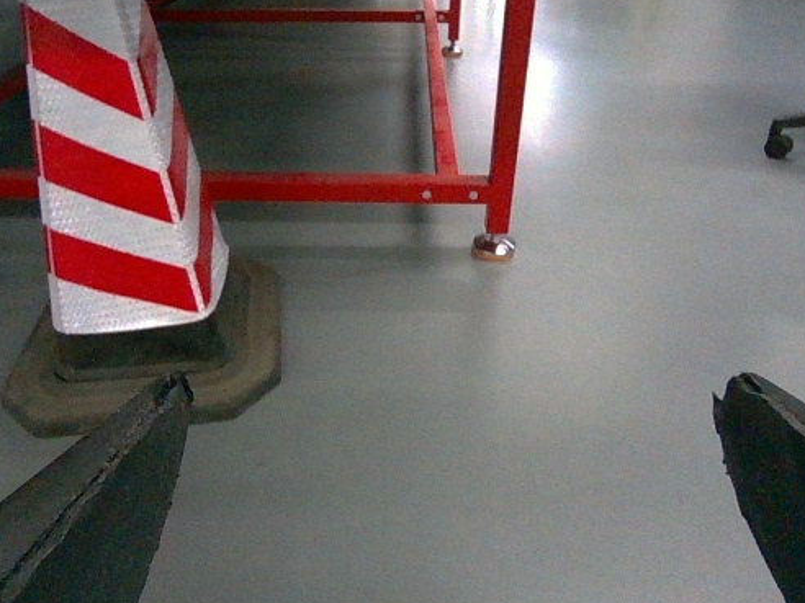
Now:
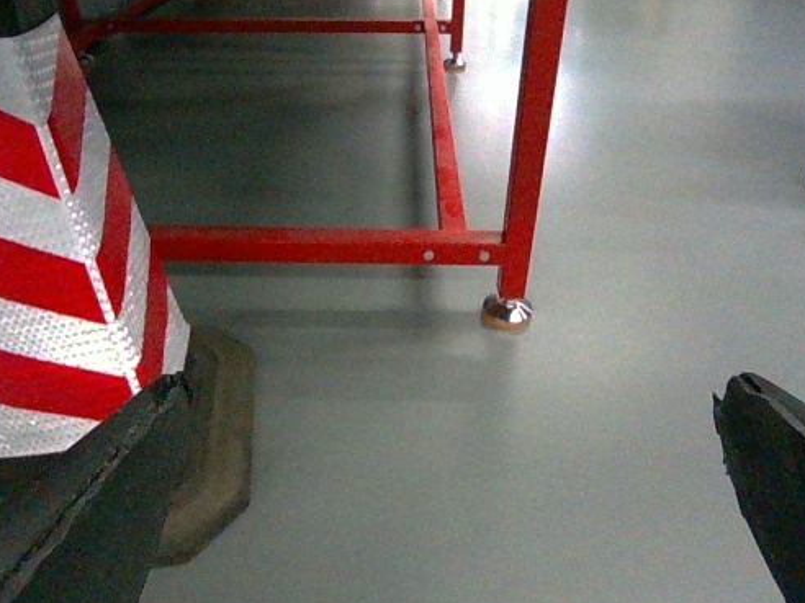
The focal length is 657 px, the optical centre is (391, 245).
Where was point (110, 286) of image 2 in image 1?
[176, 194]
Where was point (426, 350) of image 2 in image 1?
[424, 276]
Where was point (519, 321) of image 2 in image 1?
[504, 253]
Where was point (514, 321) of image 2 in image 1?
[499, 253]
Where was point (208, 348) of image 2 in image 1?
[243, 272]
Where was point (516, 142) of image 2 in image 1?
[499, 96]
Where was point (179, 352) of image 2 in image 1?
[222, 266]
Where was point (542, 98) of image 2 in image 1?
[520, 58]
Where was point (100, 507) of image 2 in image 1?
on the gripper
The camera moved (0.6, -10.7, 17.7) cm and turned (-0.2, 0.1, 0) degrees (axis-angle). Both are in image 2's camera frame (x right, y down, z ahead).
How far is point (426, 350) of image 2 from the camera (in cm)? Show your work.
In image 1: (424, 276)
Lens distortion: small
Corrected for the turn = (424, 276) rotated by (0.2, -0.1, 0) degrees = (423, 274)
Disparity in y = 274 − 350 = -76 px
Pixels from centre = 274 − 245 = 29 px
Depth = (focal length × move down − pixels from centre × move ahead) / disparity = (657 × (-10.7) − 29 × 17.7) / (-76) = (-7029.9 − 513.3) / (-76) = -7543.2 / (-76) = 99.3 cm
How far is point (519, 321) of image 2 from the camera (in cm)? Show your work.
In image 1: (504, 253)
Lens distortion: small
Corrected for the turn = (504, 253) rotated by (0.2, -0.1, 0) degrees = (503, 251)
Disparity in y = 251 − 321 = -70 px
Pixels from centre = 251 − 245 = 6 px
Depth = (focal length × move down − pixels from centre × move ahead) / disparity = (657 × (-10.7) − 6 × 17.7) / (-70) = (-7029.9 − 106.2) / (-70) = -7136.1 / (-70) = 101.9 cm
